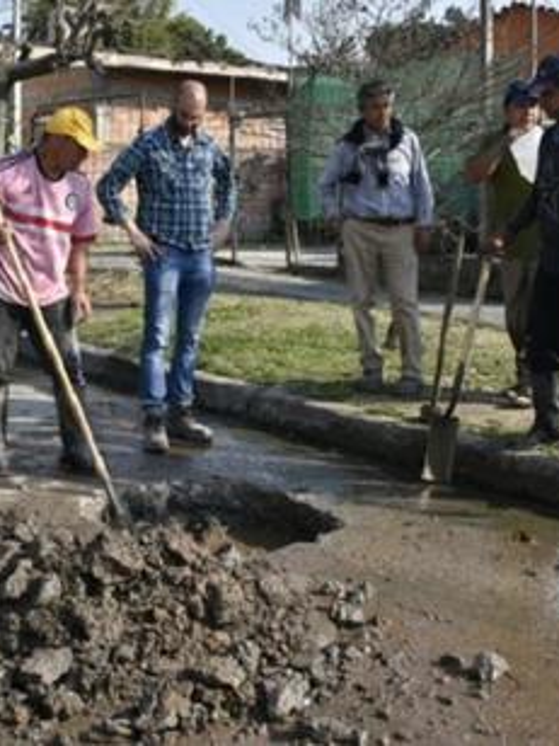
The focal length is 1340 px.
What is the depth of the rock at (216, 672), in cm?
387.9
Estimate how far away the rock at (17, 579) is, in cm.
421.5
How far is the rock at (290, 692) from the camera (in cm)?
381.8
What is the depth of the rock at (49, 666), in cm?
385.0
